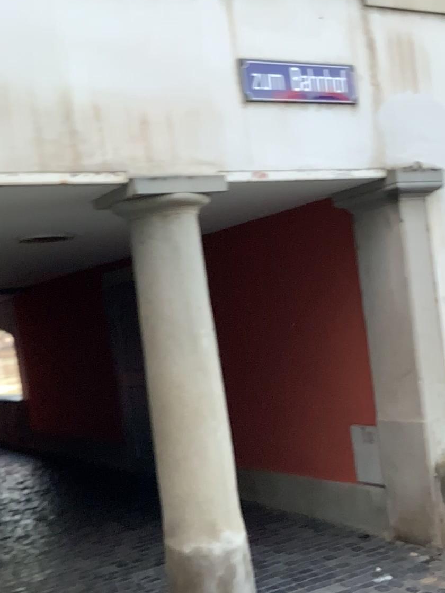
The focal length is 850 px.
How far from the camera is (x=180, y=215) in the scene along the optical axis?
13.8 ft

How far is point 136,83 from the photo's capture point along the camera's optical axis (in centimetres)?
415

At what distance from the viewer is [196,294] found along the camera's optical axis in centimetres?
423

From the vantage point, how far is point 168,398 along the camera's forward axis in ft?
13.6

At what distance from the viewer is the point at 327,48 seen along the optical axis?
15.9 ft

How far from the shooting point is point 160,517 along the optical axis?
4.21 metres

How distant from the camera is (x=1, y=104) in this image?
380 centimetres

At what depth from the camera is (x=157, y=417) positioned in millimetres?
4164

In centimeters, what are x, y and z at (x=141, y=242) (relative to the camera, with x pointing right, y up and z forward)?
(-40, 26, 425)

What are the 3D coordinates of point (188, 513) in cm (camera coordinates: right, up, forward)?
(-17, -107, 416)

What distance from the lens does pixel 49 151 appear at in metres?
3.89

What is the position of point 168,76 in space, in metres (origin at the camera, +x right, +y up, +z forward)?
(-0.26, 1.06, 4.25)
